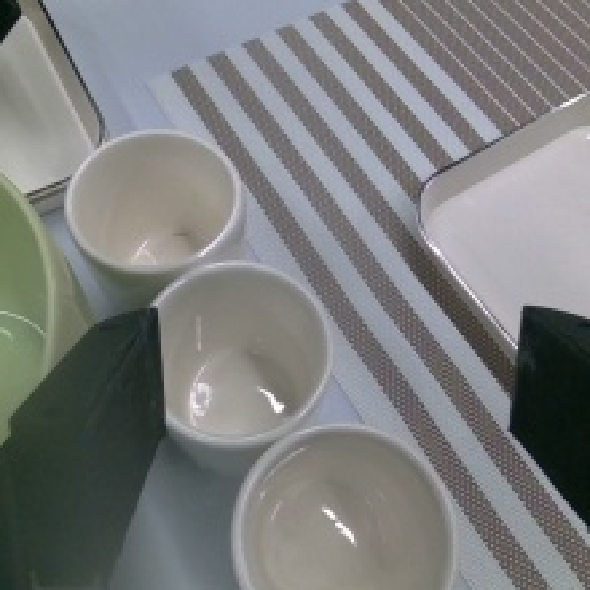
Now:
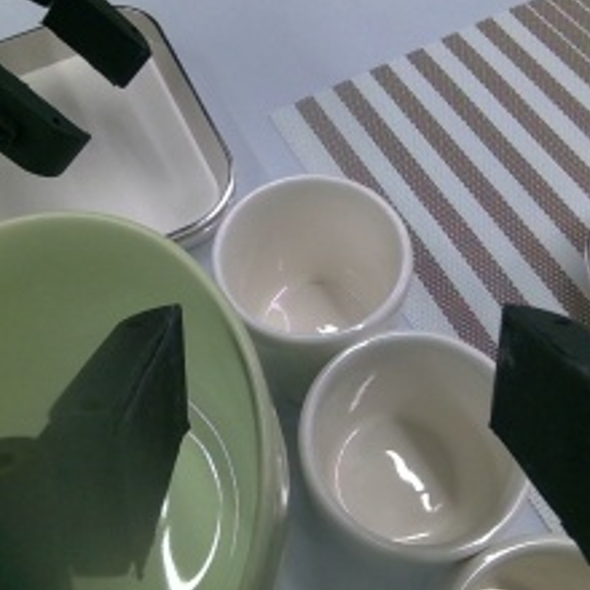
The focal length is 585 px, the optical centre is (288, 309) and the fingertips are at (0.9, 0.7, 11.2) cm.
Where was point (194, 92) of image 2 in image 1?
[68, 56]
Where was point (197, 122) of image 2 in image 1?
[71, 83]
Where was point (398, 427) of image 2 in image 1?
[245, 359]
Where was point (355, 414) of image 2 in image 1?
[203, 349]
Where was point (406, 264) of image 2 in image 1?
[236, 203]
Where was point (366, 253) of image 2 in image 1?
[212, 200]
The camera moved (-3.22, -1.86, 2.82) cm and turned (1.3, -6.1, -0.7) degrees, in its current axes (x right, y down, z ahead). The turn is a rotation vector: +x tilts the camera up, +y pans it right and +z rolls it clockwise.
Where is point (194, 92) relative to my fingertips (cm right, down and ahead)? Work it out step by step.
Match in image 1: (68, 56)
Lens distortion: small
Corrected for the turn = (68, 56) rotated by (-1.3, 6.1, 0.7) degrees = (141, 77)
Parallax in x = 141 - 194 = -53 px
Pixels from centre = 141 - 288 = -147 px
Depth = (focal length * move right - pixels from centre * move ahead) / parallax = (585 * (-3.22) - (-147) * 2.82) / (-53) = (-1883.7 - (-414.54)) / (-53) = -1469.16 / (-53) = 27.7 cm
Right of the camera = (x - centre x) * depth / focal length = (194 - 288) * 27.7 / 585 = -4.5 cm
Down from the camera = (y - centre y) * depth / focal length = (92 - 309) * 27.7 / 585 = -10.3 cm
From the fingertips = (right, down, depth) - fingertips = (-4.5, -10.3, 27.7) - (0.9, 0.7, 11.2) = (-5.4, -11.0, 16.5) cm
If I closed now, would that point be between the fingertips? no
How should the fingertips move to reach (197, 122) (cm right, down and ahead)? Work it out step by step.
Match in image 1: (71, 83)
Lens distortion: small
Corrected for the turn = (71, 83) rotated by (-1.3, 6.1, 0.7) degrees = (143, 103)
Parallax in x = 143 - 197 = -54 px
Pixels from centre = 143 - 288 = -145 px
Depth = (focal length * move right - pixels from centre * move ahead) / parallax = (585 * (-3.22) - (-145) * 2.82) / (-54) = (-1883.7 - (-408.9)) / (-54) = -1474.8 / (-54) = 27.3 cm
Right of the camera = (x - centre x) * depth / focal length = (197 - 288) * 27.3 / 585 = -4.2 cm
Down from the camera = (y - centre y) * depth / focal length = (122 - 309) * 27.3 / 585 = -8.7 cm
From the fingertips = (right, down, depth) - fingertips = (-4.2, -8.7, 27.3) - (0.9, 0.7, 11.2) = (-5.1, -9.4, 16.1) cm
If I closed now, would that point be between the fingertips? no
